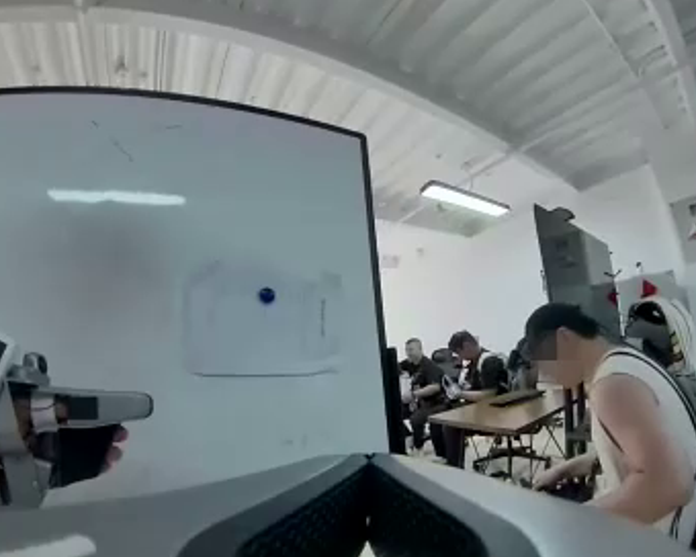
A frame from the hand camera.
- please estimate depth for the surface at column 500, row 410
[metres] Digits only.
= 1.57
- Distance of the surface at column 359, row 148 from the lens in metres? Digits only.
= 0.81
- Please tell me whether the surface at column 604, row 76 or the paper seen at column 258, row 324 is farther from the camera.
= surface at column 604, row 76
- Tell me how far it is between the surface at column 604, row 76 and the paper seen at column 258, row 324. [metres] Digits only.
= 2.71
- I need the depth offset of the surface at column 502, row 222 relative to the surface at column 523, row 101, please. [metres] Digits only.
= 1.57
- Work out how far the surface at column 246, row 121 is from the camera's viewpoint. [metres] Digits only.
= 0.68
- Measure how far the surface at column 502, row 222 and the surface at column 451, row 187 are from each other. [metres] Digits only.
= 1.46
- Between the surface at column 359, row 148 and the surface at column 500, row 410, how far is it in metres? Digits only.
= 1.60
